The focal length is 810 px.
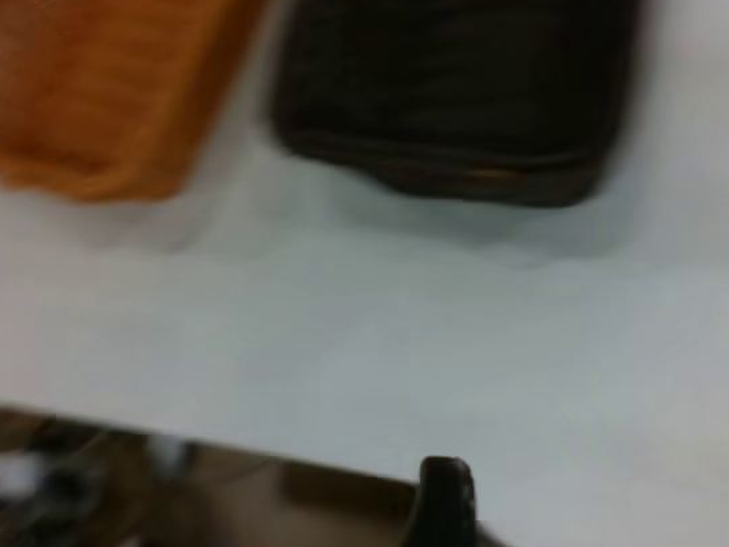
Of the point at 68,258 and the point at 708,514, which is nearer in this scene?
the point at 708,514

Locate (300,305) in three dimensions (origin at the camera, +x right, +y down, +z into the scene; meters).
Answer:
(-0.041, 0.020, 0.516)

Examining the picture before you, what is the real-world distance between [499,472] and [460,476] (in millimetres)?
349

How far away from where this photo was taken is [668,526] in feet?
1.366

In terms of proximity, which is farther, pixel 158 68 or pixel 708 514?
pixel 158 68

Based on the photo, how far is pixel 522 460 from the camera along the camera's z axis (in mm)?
447

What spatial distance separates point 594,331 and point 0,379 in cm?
39.6

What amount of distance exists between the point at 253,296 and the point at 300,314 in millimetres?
36

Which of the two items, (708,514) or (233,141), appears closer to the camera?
(708,514)

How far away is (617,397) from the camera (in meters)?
0.443

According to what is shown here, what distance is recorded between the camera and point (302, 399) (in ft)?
1.627

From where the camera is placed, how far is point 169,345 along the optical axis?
0.535 m

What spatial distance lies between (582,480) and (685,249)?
142 millimetres

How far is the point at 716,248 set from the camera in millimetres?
454

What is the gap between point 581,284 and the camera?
46.9 centimetres

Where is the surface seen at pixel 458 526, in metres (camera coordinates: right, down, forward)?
(0.012, 0.032, 0.101)

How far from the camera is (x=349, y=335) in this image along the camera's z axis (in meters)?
0.501
